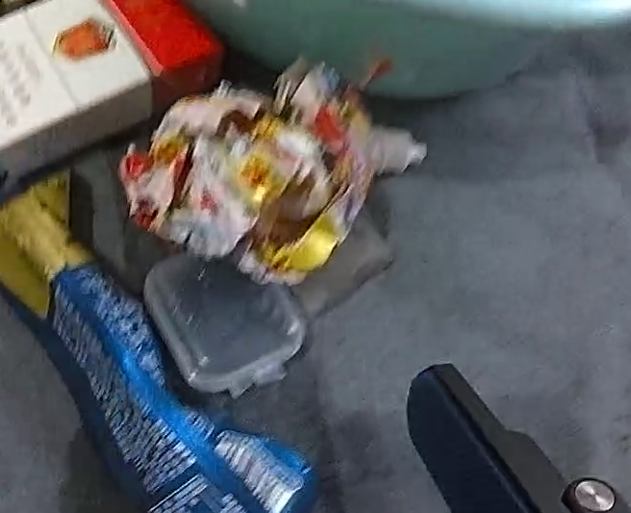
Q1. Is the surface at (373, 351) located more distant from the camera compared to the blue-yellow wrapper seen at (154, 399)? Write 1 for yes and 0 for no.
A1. 1

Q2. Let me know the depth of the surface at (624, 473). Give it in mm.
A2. 202 mm

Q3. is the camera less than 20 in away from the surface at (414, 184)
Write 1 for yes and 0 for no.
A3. 1

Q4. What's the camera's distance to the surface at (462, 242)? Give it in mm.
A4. 218 mm

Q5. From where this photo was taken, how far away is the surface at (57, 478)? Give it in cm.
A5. 15.4 cm

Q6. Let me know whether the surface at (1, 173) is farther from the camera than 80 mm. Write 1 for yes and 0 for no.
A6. 1

